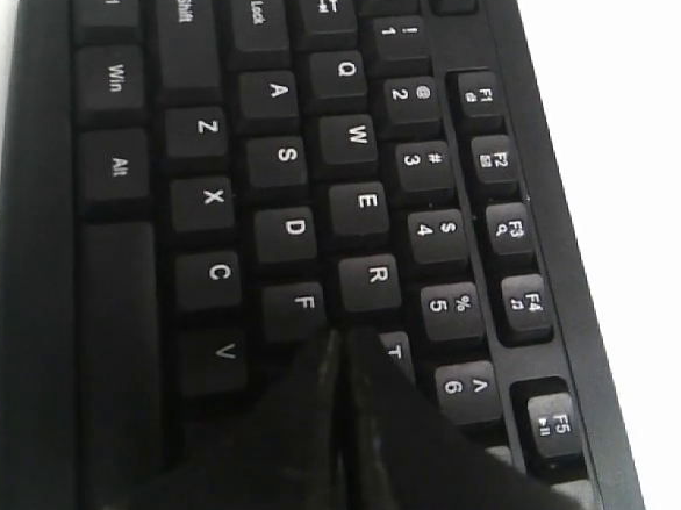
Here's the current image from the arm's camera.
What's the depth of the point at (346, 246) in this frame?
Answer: Around 0.140 meters
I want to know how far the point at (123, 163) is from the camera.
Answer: Around 0.136 meters
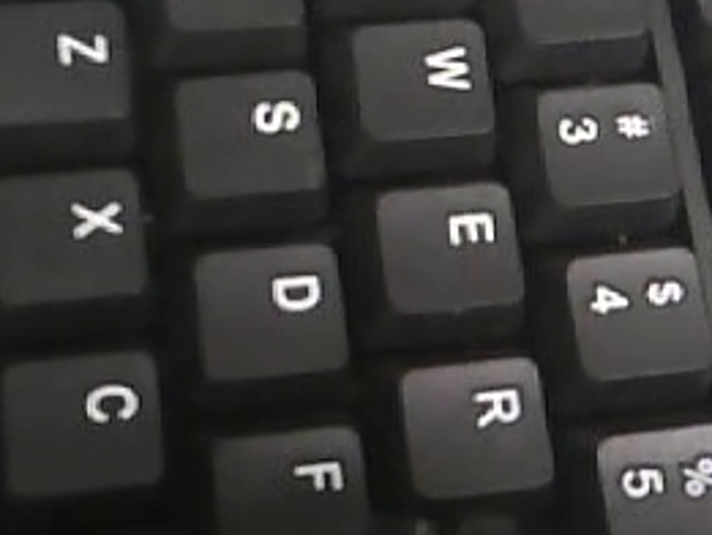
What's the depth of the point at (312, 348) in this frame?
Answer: Around 0.133 meters
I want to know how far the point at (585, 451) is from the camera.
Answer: Around 0.133 meters
